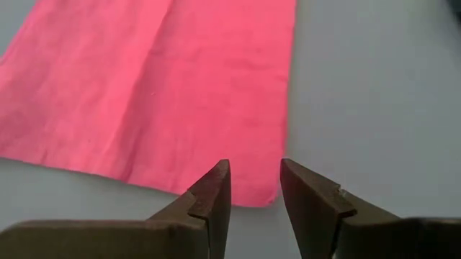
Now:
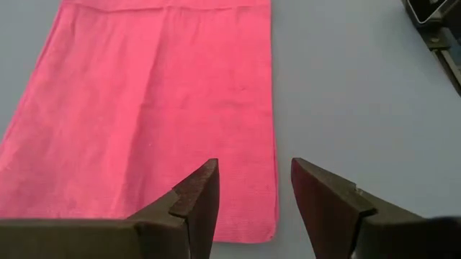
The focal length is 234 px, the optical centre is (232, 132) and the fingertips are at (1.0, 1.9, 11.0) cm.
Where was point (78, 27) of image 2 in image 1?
out of view
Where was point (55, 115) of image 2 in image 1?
[55, 49]
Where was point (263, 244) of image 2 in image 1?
[262, 208]
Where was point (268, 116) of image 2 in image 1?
[283, 81]
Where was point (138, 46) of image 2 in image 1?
out of view
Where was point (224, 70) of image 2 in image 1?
[242, 28]
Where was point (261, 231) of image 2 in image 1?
[260, 196]
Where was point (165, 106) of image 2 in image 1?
[174, 57]
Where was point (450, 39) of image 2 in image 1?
out of view
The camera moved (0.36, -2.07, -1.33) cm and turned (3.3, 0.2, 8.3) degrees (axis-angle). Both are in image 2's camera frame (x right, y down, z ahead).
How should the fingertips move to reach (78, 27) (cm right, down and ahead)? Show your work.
In image 1: out of view, so can't triangulate
Depth by eye ≈ 25.6 cm
Right of the camera ≈ -17.1 cm
Down from the camera ≈ -11.6 cm
Offset = (right, down, depth) − fingertips = (-17.1, -11.6, 25.6) − (1.0, 1.9, 11.0) = (-18.1, -13.5, 14.6) cm
Would the fingertips close on that exact spot? no
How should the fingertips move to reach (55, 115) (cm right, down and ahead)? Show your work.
In image 1: (55, 49)
Lens distortion: small
Corrected for the turn = (55, 49) rotated by (-3.3, -0.2, -8.3) degrees = (47, 90)
Shift in y = 90 − 115 = -25 px
Pixels from centre = 90 − 132 = -42 px
Depth = (focal length × move down − pixels from centre × move ahead) / shift = (234 × (-2.07) − (-42) × (-1.33)) / (-25) = (-484.38 − 55.86) / (-25) = -540.24 / (-25) = 21.6 cm
Right of the camera ≈ -16.5 cm
Down from the camera ≈ -1.6 cm
Offset = (right, down, depth) − fingertips = (-16.5, -1.6, 21.6) − (1.0, 1.9, 11.0) = (-17.5, -3.5, 10.6) cm
Would the fingertips close on that exact spot? no
